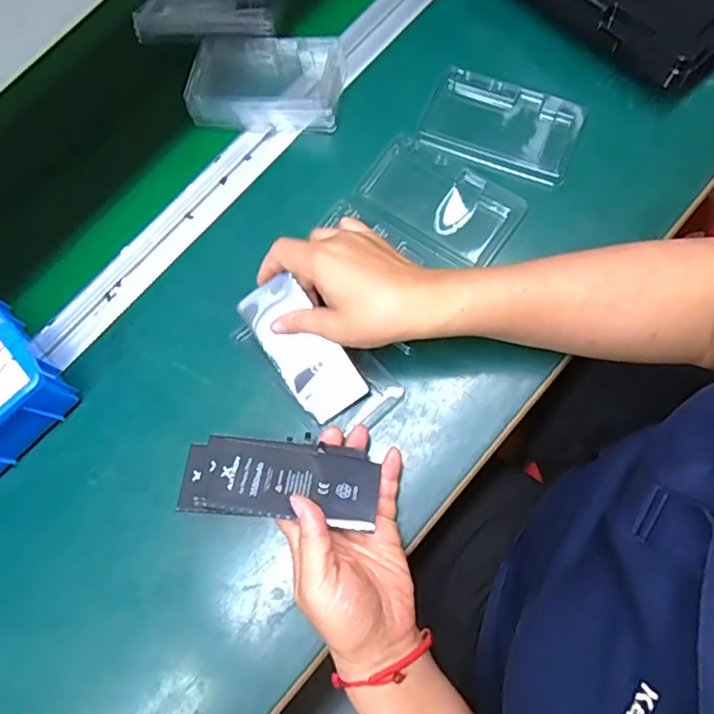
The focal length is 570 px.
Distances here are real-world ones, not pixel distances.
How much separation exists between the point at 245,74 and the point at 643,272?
1.252ft

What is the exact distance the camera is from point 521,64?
1.651ft

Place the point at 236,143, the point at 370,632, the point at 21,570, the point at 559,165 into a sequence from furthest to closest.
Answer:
the point at 236,143 → the point at 559,165 → the point at 21,570 → the point at 370,632

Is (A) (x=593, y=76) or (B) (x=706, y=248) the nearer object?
(B) (x=706, y=248)

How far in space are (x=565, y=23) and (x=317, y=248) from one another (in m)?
0.313

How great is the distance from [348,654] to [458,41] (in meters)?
0.508

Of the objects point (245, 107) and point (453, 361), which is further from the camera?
point (245, 107)

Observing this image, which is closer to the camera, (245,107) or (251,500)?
(251,500)

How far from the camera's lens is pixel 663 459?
0.924 feet

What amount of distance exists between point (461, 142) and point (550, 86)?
0.093 m

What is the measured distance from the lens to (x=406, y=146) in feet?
1.580

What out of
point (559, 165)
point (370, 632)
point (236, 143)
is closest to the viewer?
point (370, 632)

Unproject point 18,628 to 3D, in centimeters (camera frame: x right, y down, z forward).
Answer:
(-24.4, 19.6, 41.2)

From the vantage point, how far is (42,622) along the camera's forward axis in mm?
412

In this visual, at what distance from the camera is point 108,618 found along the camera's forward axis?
41.0 cm

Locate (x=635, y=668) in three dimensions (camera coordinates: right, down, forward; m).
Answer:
(0.109, 0.122, 0.224)

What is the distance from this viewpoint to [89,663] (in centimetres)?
40.3

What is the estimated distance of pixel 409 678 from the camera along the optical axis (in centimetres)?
35.3

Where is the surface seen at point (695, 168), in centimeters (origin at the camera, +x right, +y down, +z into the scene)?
(27.3, -15.2, 46.1)

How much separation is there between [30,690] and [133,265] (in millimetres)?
327

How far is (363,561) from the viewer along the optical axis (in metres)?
0.372

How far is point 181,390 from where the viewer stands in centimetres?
45.2

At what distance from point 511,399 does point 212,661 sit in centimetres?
28.4
